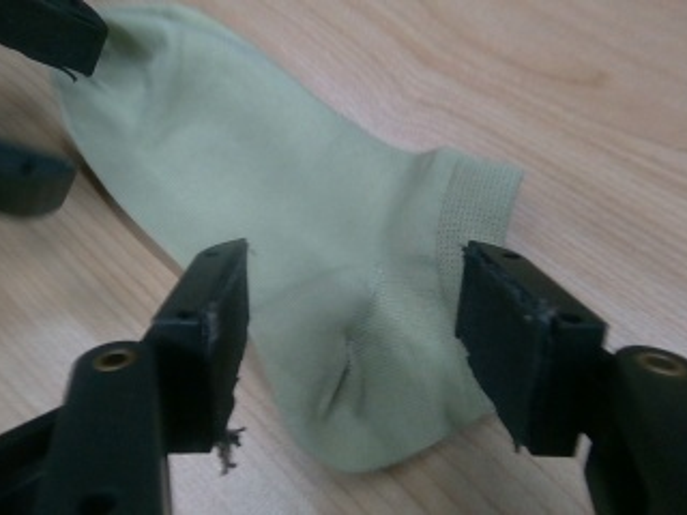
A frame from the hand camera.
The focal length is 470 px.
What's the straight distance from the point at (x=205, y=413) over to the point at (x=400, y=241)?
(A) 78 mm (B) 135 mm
(A)
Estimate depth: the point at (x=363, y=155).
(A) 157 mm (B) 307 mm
(A)
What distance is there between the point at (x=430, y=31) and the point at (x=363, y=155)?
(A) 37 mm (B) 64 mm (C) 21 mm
(B)
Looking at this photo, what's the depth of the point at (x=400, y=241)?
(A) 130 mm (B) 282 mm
(A)
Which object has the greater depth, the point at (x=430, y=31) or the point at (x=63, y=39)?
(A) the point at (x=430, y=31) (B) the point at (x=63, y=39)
(A)
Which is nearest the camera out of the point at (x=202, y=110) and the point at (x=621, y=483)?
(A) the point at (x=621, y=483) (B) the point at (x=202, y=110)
(A)
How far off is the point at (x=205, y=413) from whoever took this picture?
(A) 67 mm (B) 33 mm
(A)
